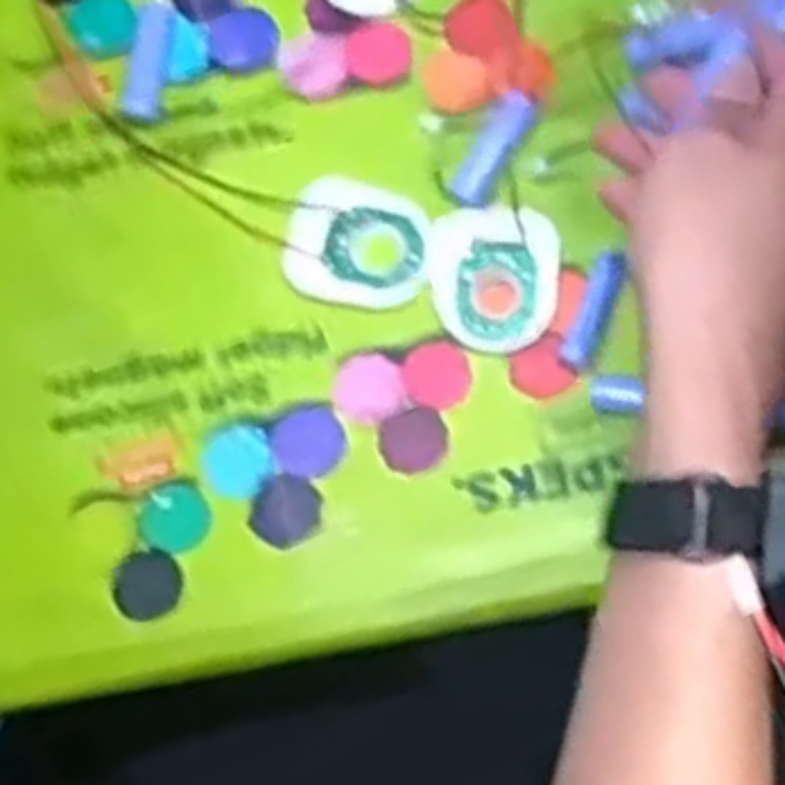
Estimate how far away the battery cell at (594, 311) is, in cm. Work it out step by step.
Endpoints: (620, 251), (575, 371)
True span ≈ 5.1 cm
Span in the image = √((620 - 575)² + (371 - 251)²) = 128 px
Focal length ≈ 1540 px
Depth = focal length × true span / span in the image = 1540 × 5.1 / 128 = 61.4 cm
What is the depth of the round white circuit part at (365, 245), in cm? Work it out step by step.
Endpoints: (283, 245), (429, 245)
True span ≈ 5.9 cm
Span in the image = 429 - 283 = 146 px
Depth = focal length × true span / span in the image = 1540 × 5.9 / 146 = 62.2 cm
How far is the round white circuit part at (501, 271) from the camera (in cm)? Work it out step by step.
Endpoints: (494, 206), (494, 356)
True span ≈ 6.1 cm
Span in the image = 356 - 206 = 150 px
Depth = focal length × true span / span in the image = 1540 × 6.1 / 150 = 62.6 cm
